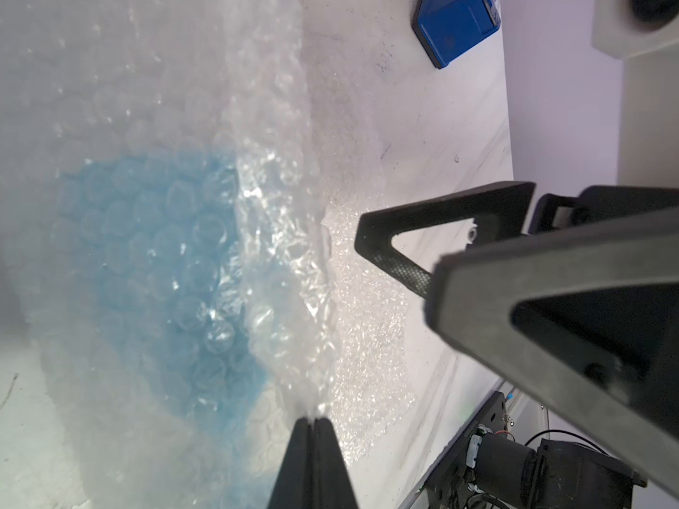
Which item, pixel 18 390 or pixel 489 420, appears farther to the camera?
pixel 489 420

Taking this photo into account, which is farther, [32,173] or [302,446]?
[32,173]

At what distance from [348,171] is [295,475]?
22.3cm

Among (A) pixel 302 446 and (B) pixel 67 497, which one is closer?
(A) pixel 302 446

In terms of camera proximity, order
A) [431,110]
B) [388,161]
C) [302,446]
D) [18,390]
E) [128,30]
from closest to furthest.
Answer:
[302,446], [18,390], [128,30], [388,161], [431,110]

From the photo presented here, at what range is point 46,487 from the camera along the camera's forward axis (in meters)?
0.129

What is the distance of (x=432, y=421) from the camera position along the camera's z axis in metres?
0.358

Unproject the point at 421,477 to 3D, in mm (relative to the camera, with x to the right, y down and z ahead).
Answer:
(85, 219, 343)

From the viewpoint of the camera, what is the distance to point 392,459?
306 mm

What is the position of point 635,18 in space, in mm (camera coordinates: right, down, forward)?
(87, -65, 101)

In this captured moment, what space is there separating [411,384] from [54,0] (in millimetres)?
359

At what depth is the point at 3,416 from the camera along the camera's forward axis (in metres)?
0.120

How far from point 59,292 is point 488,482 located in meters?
0.455

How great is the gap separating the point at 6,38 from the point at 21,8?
0.046ft

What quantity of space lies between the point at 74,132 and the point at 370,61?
23.4cm

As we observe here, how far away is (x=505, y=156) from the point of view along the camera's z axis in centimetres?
51.8

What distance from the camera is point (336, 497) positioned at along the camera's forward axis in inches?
2.56

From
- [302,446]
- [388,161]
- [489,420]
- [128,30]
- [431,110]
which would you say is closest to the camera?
[302,446]

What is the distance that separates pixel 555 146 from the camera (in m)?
0.557

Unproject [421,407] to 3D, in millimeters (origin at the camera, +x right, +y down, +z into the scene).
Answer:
(84, 150, 342)

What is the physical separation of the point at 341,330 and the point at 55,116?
211 mm

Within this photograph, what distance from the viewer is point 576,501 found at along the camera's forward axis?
1.067 ft

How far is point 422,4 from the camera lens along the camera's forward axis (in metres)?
0.329
